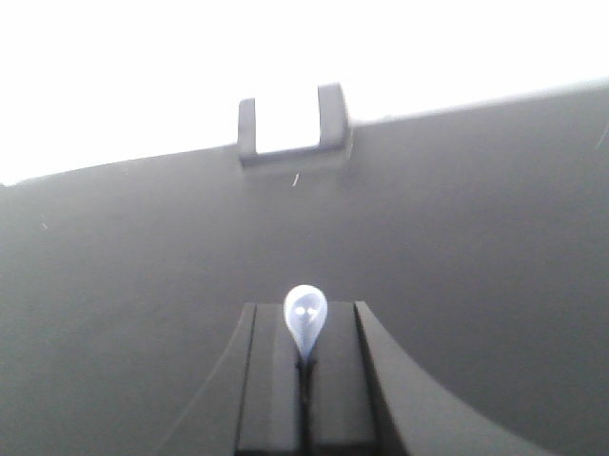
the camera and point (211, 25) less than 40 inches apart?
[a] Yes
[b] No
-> a
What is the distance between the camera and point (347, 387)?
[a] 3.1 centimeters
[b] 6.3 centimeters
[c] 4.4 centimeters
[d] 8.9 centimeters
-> d
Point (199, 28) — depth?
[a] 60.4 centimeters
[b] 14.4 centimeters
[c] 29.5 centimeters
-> a
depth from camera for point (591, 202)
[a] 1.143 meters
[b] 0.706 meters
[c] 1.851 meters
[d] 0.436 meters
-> d
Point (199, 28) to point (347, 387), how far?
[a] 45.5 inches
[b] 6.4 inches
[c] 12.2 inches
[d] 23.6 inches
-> d
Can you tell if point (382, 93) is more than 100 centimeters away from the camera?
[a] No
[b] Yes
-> a
